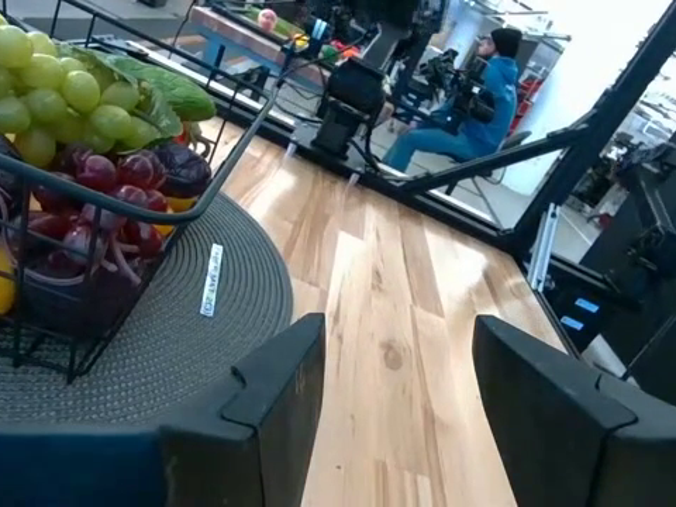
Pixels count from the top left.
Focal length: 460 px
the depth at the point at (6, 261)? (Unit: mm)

Maybe 219 millimeters.

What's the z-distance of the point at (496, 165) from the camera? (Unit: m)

About 0.730 meters.

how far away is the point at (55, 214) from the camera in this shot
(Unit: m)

Its depth is about 0.215 meters.

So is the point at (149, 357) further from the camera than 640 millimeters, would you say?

No.

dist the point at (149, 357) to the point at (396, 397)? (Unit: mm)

About 175 millimeters, straight-line.

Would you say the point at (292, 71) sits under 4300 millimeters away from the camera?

Yes.

